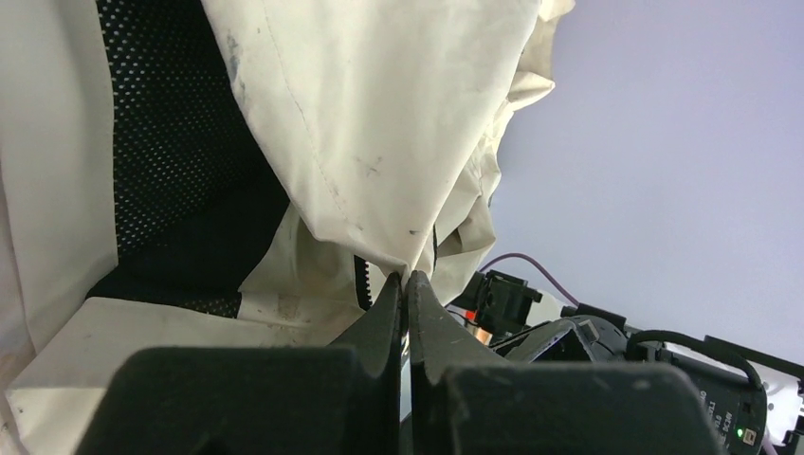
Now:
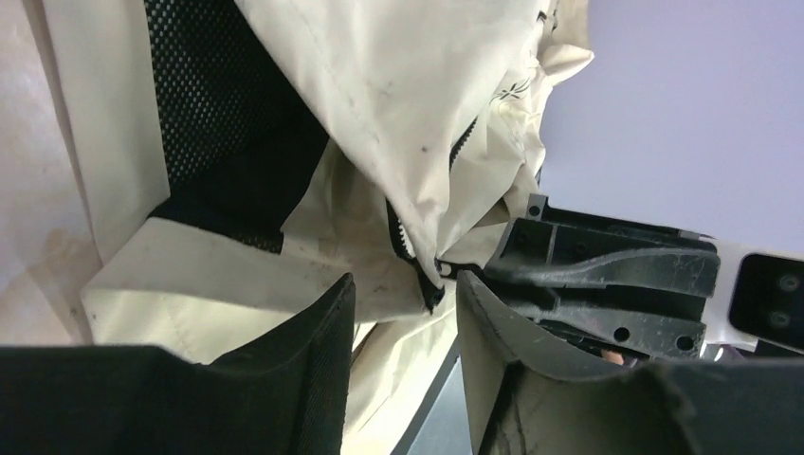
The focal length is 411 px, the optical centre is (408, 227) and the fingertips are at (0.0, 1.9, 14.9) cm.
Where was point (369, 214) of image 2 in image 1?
[336, 270]
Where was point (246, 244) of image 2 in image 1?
[199, 311]
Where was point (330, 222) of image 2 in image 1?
[292, 276]
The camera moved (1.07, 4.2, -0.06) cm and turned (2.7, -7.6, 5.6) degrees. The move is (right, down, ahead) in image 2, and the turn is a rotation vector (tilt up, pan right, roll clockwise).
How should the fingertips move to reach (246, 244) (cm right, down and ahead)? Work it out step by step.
In image 1: (199, 311)
Lens distortion: small
Corrected for the turn = (199, 311) rotated by (-2.7, 7.6, -5.6) degrees = (271, 343)
Shift in y = 343 - 244 = 99 px
Pixels from centre = 343 - 227 = 116 px
Depth = (focal length × move down - pixels from centre × move ahead) / shift = (411 × 4.2 - 116 × (-0.06)) / 99 = (1726.2 - (-6.96)) / 99 = 1733.16 / 99 = 17.5 cm
Right of the camera = (x - centre x) × depth / focal length = (246 - 408) × 17.5 / 411 = -6.9 cm
Down from the camera = (y - centre y) × depth / focal length = (244 - 227) × 17.5 / 411 = 0.7 cm
Offset = (right, down, depth) - fingertips = (-6.9, 0.7, 17.5) - (0.0, 1.9, 14.9) = (-6.9, -1.2, 2.6) cm
Is that point where the fingertips would close? no
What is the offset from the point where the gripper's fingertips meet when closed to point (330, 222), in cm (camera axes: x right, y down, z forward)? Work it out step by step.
In image 1: (292, 276)
Lens distortion: small
Corrected for the turn = (292, 276) rotated by (-2.7, 7.6, -5.6) degrees = (354, 302)
Shift in y = 302 - 222 = 80 px
Pixels from centre = 302 - 227 = 75 px
Depth = (focal length × move down - pixels from centre × move ahead) / shift = (411 × 4.2 - 75 × (-0.06)) / 80 = (1726.2 - (-4.5)) / 80 = 1730.7 / 80 = 21.6 cm
Right of the camera = (x - centre x) × depth / focal length = (330 - 408) × 21.6 / 411 = -4.1 cm
Down from the camera = (y - centre y) × depth / focal length = (222 - 227) × 21.6 / 411 = -0.3 cm
Offset = (right, down, depth) - fingertips = (-4.1, -0.3, 21.6) - (0.0, 1.9, 14.9) = (-4.1, -2.2, 6.7) cm
Is that point where the fingertips would close? no
